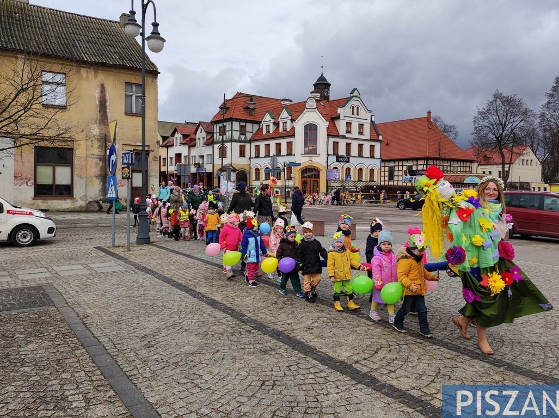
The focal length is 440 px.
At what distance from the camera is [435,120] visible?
63363mm

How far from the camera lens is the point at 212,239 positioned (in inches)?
456

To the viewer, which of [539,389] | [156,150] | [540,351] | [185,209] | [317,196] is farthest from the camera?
[317,196]

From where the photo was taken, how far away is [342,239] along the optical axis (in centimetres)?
638

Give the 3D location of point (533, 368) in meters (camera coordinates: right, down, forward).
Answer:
(2.54, 1.60, 4.40)

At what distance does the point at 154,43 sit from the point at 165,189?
5.48 metres

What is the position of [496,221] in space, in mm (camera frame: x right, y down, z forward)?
(2431, 142, 4899)

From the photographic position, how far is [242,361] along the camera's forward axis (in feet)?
15.1

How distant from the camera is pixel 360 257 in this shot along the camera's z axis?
12396 mm

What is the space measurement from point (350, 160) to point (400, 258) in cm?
4644

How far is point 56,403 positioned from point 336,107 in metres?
50.4

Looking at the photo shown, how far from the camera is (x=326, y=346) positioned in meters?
5.01

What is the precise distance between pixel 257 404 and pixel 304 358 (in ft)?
3.38

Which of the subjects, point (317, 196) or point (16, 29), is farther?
point (317, 196)

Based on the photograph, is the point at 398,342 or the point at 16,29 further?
the point at 16,29

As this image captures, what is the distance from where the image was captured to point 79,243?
13.7 m

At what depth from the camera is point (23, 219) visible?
12933mm

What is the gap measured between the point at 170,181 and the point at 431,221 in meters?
14.2

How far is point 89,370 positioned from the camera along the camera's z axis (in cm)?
443

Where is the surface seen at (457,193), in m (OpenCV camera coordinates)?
(2.09, -0.18, 5.14)

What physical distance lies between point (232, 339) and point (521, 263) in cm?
825

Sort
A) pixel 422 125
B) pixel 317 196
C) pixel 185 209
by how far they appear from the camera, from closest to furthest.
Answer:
1. pixel 185 209
2. pixel 317 196
3. pixel 422 125

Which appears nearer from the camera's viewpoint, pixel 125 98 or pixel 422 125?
pixel 125 98
